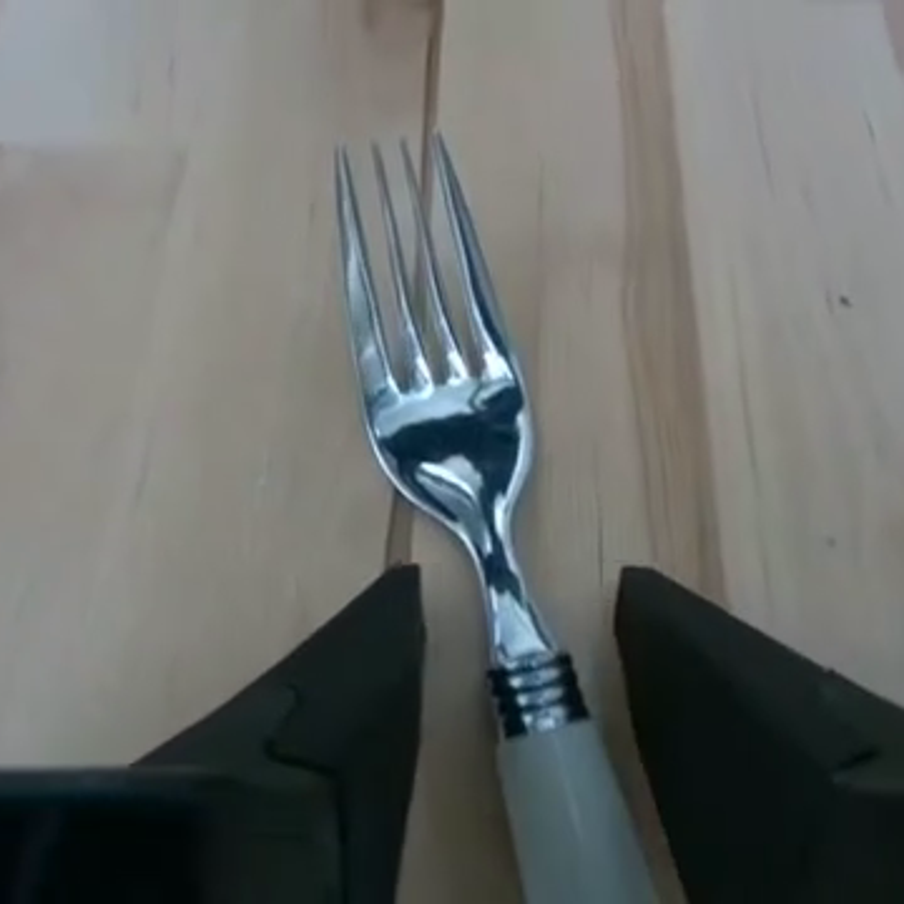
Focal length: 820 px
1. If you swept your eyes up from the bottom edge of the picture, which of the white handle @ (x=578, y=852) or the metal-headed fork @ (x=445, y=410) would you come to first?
the white handle
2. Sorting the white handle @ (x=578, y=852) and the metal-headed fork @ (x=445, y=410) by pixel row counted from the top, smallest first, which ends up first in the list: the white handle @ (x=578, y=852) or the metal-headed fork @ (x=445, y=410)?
the metal-headed fork
